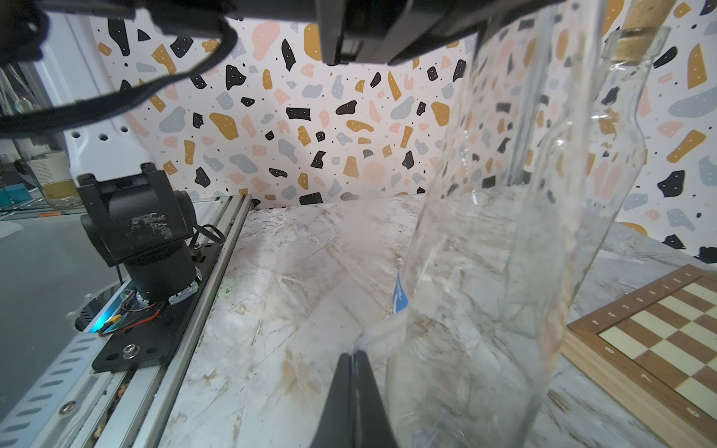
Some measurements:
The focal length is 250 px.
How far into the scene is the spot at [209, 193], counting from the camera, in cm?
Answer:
59.7 cm
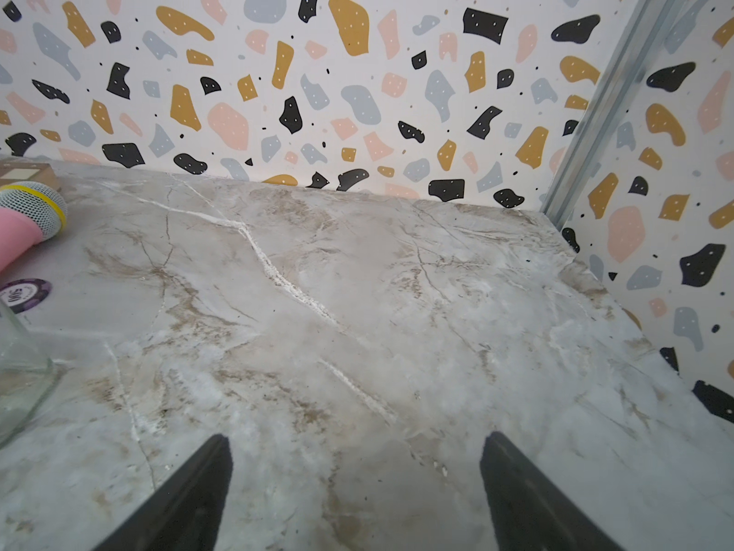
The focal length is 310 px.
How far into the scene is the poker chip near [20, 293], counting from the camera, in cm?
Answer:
24.1 cm
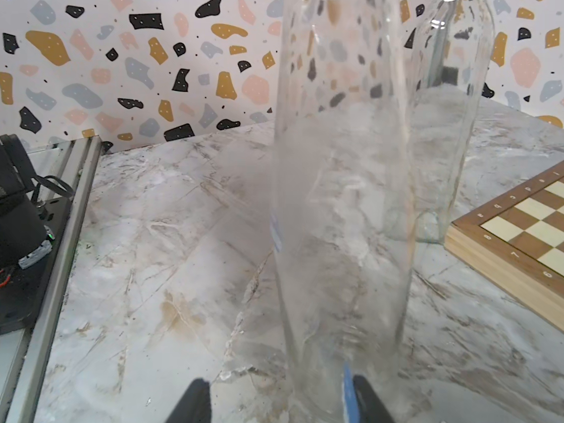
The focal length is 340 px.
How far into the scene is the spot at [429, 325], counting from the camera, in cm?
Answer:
27.8 cm
